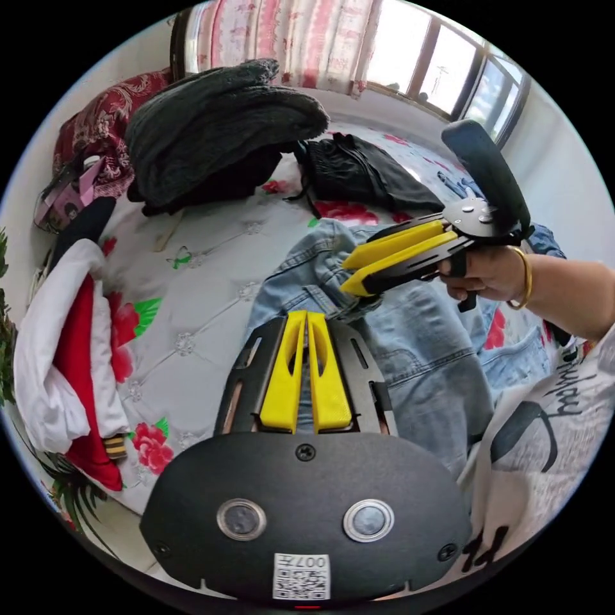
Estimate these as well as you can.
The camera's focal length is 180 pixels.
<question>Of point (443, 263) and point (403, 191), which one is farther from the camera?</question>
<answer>Point (403, 191).</answer>
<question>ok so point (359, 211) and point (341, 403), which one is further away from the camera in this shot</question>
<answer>Point (359, 211).</answer>
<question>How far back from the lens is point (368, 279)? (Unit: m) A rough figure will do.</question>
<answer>0.13 meters.</answer>
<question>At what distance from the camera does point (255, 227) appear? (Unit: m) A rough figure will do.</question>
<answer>0.27 meters.</answer>
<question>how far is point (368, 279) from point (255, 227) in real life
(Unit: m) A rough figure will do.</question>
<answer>0.22 meters.</answer>
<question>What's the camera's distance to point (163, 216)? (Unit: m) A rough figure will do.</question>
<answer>0.26 meters.</answer>
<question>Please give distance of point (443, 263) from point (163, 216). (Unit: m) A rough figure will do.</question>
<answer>0.46 meters.</answer>
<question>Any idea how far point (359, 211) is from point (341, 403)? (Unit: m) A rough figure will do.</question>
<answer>0.35 meters.</answer>
